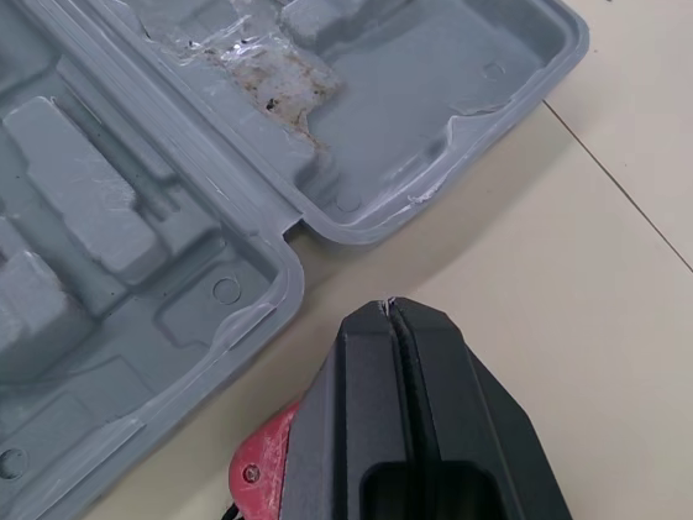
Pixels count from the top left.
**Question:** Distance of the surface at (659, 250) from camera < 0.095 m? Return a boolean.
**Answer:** False

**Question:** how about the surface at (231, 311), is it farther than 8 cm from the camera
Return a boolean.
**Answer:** True

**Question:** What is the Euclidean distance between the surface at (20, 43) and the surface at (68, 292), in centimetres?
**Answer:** 8.5 cm

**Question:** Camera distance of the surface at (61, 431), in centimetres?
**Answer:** 11.8 cm

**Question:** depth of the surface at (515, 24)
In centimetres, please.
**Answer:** 18.3 cm

